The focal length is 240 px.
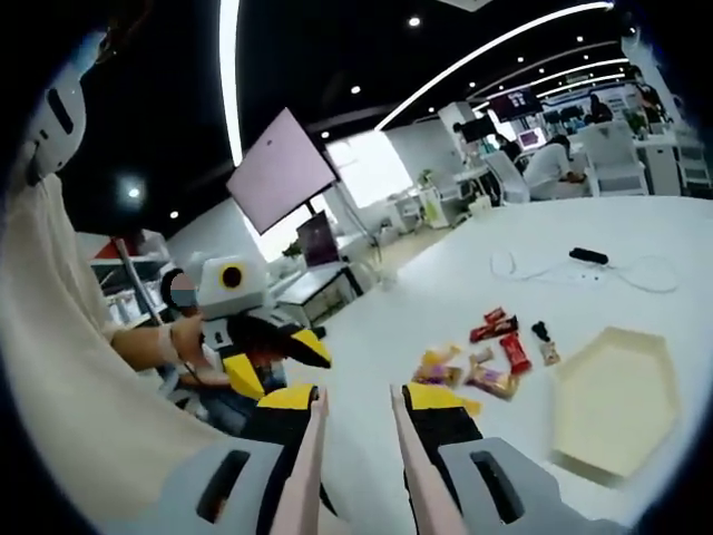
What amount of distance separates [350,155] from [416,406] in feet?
18.636

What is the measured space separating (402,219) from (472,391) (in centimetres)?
479.4

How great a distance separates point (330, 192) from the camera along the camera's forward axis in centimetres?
493.1

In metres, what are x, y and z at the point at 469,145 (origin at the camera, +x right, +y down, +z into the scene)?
(2.039, -2.447, 3.582)

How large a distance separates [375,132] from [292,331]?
6121mm

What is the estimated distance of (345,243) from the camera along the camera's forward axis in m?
2.484

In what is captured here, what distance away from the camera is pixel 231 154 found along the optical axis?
2994mm

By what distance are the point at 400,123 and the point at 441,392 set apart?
6591 mm

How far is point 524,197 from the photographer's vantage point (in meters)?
1.489

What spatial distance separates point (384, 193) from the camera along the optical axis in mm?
5280

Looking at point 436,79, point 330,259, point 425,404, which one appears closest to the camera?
point 425,404

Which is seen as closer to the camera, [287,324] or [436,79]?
[287,324]

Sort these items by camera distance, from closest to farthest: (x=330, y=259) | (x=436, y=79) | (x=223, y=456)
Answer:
1. (x=223, y=456)
2. (x=330, y=259)
3. (x=436, y=79)

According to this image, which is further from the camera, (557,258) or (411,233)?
(411,233)

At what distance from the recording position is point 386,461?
254mm

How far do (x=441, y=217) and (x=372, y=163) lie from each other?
2.386m

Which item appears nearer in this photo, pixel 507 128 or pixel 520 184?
pixel 520 184

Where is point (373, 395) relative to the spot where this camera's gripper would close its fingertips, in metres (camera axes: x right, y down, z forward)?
(0.013, 0.164, 0.271)

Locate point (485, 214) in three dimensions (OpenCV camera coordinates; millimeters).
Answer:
(598, -297, 995)

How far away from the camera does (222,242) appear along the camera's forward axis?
402.3 cm

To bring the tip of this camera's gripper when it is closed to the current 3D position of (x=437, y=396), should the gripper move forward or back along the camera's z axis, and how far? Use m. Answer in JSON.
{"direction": "back", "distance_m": 0.043}

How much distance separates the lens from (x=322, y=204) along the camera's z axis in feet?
16.074

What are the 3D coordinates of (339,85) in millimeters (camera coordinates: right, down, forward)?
(-328, -2960, 2763)

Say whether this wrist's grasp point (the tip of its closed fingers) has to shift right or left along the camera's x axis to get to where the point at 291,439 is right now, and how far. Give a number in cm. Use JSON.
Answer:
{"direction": "left", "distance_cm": 3.3}

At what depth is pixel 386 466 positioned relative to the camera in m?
0.247

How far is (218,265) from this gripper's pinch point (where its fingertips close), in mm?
196

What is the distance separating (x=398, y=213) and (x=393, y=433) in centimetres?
484.2
